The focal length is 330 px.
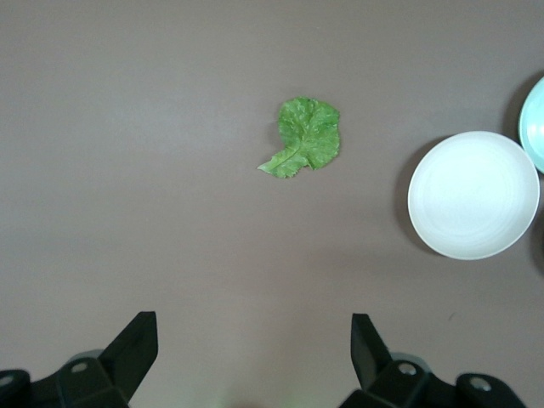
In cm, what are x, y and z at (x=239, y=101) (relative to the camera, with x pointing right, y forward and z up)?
(-6.4, 59.5, 19.2)

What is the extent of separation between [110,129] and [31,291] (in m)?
0.375

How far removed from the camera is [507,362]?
64.2 centimetres

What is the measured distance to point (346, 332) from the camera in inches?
25.60

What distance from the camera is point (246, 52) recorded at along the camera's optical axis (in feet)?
1.912

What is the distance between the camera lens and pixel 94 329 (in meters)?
0.674

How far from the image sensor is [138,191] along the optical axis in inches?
24.71

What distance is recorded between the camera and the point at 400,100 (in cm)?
58.3

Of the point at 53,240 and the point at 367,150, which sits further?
the point at 53,240

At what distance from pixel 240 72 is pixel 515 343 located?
73.6 centimetres

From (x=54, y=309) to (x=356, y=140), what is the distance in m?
0.690

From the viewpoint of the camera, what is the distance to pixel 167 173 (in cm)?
62.0

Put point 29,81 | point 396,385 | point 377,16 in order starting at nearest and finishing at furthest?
point 396,385 → point 377,16 → point 29,81

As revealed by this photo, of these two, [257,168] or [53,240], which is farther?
[53,240]

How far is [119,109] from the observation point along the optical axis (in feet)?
1.991

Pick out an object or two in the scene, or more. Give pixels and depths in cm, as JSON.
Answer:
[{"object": "beige-pink plate", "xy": [473, 194], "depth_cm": 59.1}]

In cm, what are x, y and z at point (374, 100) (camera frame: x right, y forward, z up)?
(17.8, 58.5, 19.1)

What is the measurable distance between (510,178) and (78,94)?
0.798m
